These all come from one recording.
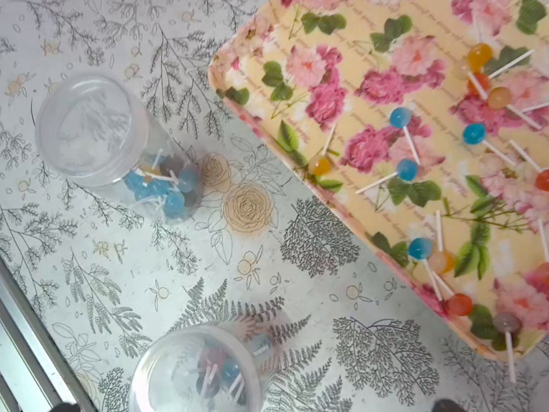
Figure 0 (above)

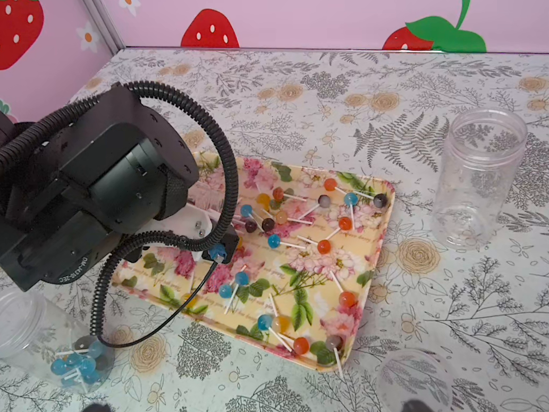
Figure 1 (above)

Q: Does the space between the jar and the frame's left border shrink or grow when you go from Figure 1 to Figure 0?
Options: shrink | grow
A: shrink
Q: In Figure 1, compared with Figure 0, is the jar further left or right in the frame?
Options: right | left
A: right
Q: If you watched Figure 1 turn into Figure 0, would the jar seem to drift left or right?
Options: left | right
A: left
